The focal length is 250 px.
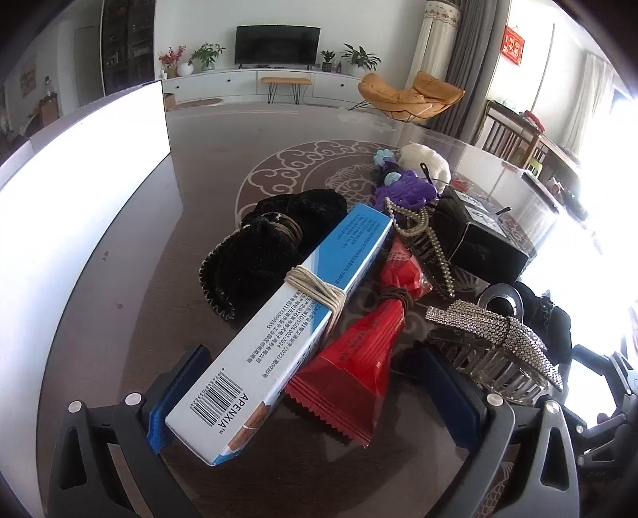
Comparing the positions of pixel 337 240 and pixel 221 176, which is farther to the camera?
pixel 221 176

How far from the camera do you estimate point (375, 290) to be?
14.1cm

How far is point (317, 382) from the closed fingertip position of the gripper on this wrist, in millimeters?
45

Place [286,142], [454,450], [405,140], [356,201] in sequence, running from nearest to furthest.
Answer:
[454,450] → [356,201] → [286,142] → [405,140]

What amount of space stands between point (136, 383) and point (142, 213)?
0.453ft

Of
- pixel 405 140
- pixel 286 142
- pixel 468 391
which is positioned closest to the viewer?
pixel 468 391

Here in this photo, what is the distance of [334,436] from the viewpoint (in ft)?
0.303

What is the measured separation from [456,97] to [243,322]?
7.663ft

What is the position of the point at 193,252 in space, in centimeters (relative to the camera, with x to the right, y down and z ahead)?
(-7.7, -1.6, 14.5)

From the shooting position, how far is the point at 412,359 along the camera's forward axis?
0.110 metres

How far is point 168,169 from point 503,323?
0.972 ft

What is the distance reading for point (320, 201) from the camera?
147 mm

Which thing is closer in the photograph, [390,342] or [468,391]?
[468,391]

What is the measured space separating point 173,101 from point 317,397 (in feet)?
9.902

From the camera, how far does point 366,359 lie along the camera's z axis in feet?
0.298

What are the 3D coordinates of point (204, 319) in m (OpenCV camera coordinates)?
(-0.057, 0.023, 0.119)

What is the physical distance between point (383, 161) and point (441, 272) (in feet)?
0.481

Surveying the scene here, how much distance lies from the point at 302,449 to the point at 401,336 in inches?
3.09

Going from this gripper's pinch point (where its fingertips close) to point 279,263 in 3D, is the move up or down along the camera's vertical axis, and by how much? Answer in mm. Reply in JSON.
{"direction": "up", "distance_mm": 41}

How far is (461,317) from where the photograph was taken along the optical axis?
0.318 ft

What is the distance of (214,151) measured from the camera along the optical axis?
0.235 metres

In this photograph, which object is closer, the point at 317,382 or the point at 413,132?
the point at 317,382

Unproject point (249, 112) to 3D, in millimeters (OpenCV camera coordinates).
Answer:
(-110, -281, 341)

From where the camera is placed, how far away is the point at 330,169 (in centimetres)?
22.8

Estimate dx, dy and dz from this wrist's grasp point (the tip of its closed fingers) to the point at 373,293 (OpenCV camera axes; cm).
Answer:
(3.6, -2.5, 0.9)

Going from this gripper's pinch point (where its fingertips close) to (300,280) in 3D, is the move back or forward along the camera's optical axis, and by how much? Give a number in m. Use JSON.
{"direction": "back", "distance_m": 0.036}

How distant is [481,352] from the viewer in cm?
8.8
